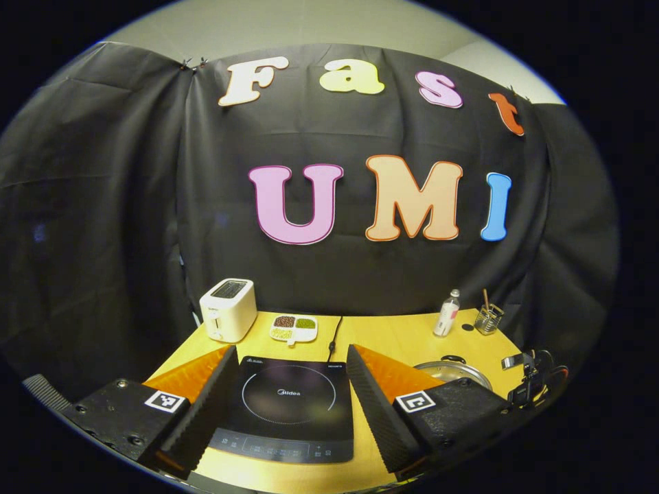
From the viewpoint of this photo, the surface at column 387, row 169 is 61.4 cm away.
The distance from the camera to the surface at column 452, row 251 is 70.0 cm.
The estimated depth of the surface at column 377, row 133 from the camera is 59.8 cm.
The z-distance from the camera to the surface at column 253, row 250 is 72.8 cm.
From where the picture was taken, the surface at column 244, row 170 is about 66.0 cm away.
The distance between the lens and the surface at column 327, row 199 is 65.8 cm.
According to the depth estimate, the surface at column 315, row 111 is 59.3 cm from the camera.
